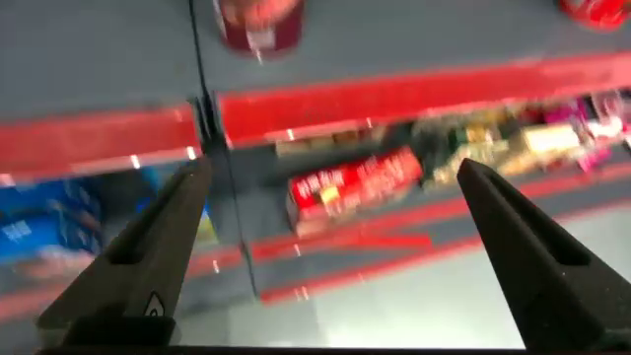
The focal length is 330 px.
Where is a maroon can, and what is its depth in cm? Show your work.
Pixel: (259, 23)
Endpoints: (220, 29), (301, 29)
Apparent span = 301 − 220 = 81 px
True span ≈ 5.8 cm
Distance from the camera = focal length × true span ÷ apparent span = 330 × 5.8 ÷ 81 = 23.6 cm
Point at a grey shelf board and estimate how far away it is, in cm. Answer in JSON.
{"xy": [371, 37], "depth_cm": 27.1}
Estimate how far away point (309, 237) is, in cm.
58.1
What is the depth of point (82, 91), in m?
0.220
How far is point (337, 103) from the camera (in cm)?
25.4
